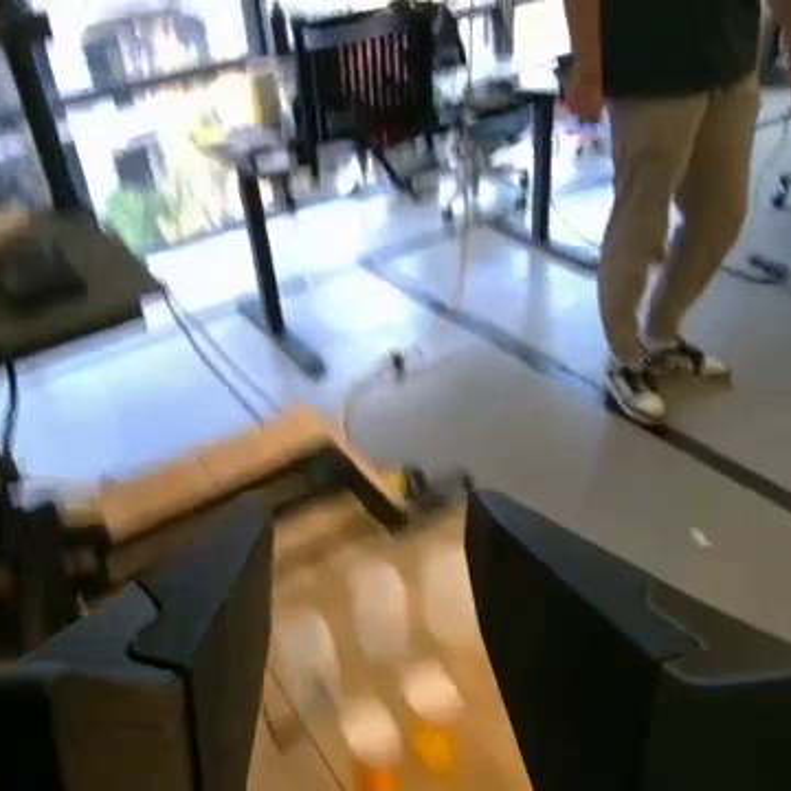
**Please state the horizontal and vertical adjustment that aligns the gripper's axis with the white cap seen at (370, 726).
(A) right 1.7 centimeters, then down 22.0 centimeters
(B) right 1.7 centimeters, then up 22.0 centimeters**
A

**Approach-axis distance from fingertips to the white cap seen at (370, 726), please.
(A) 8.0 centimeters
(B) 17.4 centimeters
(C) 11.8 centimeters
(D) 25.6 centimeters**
B

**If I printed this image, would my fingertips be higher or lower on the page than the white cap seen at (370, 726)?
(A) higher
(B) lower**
A

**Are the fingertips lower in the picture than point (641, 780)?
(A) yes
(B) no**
B

